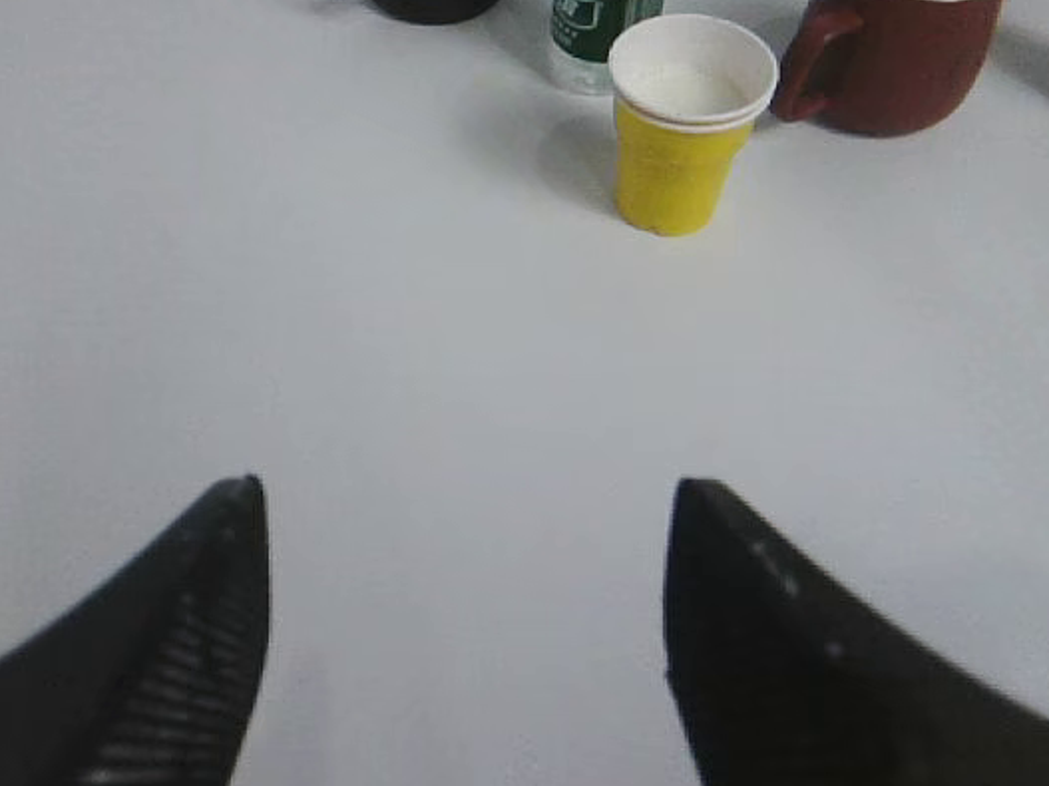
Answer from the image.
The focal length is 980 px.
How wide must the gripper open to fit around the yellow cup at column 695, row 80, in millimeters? 57mm
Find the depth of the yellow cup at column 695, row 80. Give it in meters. 0.45m
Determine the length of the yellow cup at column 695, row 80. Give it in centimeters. 10cm
